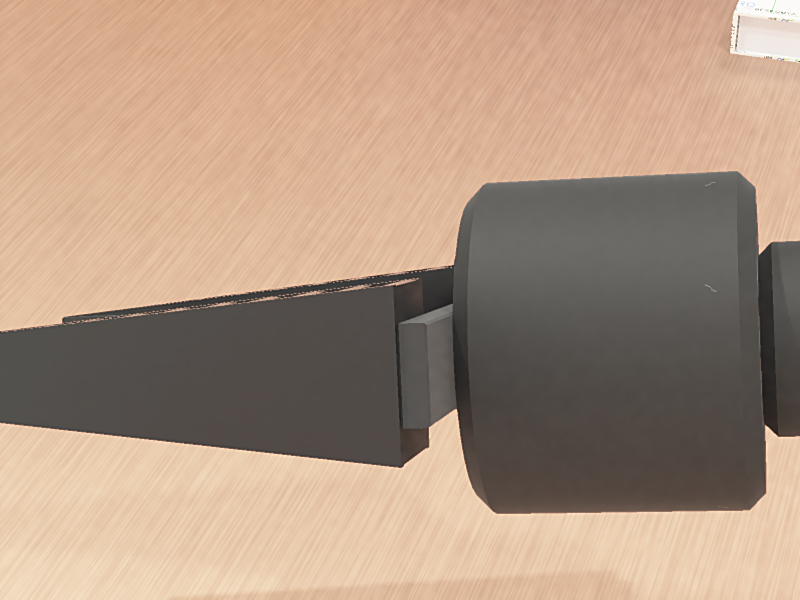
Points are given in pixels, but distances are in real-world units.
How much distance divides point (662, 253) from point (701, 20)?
17.78 inches

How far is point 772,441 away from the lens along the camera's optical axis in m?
0.581

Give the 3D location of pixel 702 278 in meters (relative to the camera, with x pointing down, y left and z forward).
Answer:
(-0.004, -0.062, 0.395)

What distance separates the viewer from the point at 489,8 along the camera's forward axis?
84.0 cm

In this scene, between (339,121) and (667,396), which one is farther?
(339,121)

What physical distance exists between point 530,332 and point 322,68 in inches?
16.12

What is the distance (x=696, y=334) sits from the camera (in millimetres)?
392

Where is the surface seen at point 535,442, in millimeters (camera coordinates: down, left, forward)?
(30, -28, 404)

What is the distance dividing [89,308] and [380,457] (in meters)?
0.282

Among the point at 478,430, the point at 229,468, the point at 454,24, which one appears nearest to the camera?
the point at 478,430

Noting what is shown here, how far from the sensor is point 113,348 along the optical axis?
40.5 centimetres

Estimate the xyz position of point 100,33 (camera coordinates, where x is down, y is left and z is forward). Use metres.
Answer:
(-0.113, 0.127, 0.819)

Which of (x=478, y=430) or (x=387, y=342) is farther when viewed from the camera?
(x=478, y=430)

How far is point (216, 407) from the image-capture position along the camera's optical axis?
1.295 feet

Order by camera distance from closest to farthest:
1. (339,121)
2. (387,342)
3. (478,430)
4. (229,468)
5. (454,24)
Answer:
(387,342), (478,430), (229,468), (339,121), (454,24)

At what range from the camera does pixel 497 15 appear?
834 mm

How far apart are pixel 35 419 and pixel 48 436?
0.172 m

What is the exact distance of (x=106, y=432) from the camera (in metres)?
0.407

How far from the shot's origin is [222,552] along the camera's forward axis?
0.538 m

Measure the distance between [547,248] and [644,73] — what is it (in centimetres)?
39.7

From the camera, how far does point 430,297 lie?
1.555 ft

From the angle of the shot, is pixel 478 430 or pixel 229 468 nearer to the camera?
pixel 478 430

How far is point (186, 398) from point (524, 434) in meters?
0.071
